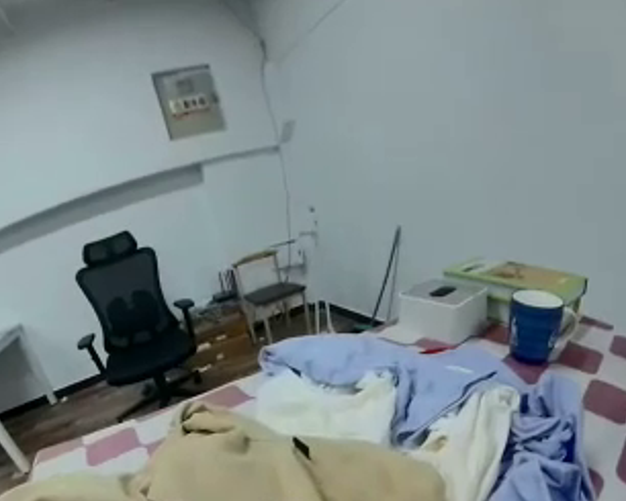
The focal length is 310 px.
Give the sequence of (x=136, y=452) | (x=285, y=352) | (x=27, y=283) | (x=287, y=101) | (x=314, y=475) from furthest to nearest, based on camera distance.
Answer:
(x=287, y=101) → (x=27, y=283) → (x=285, y=352) → (x=136, y=452) → (x=314, y=475)

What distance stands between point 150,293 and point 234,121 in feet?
4.974

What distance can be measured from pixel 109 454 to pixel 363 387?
0.362 m

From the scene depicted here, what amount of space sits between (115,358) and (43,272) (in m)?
1.051

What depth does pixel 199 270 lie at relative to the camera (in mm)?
2414

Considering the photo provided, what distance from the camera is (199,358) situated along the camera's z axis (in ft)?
6.758

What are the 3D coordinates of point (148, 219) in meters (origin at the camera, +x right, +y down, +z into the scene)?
(-1.214, -0.296, 2.204)

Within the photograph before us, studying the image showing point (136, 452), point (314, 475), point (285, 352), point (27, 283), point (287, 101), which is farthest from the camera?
point (287, 101)

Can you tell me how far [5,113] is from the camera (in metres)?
1.561

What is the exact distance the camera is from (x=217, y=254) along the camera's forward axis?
2.489m

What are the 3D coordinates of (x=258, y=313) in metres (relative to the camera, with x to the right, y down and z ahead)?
(-0.435, 0.511, 2.515)

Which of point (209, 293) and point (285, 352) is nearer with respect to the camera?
point (285, 352)

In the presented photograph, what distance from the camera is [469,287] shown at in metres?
0.577

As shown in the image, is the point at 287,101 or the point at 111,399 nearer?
the point at 111,399

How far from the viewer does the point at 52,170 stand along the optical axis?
1.760m

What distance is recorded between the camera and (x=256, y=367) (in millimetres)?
1966

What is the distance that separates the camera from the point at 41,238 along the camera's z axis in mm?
1763

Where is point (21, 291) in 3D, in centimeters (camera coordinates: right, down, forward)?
(-210.5, 13.5, 165.4)

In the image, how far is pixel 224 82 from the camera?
2418 millimetres

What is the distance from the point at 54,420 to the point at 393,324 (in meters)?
2.428

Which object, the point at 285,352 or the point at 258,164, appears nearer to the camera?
the point at 285,352

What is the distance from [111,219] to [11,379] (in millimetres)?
1566

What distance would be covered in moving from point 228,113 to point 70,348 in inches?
88.31
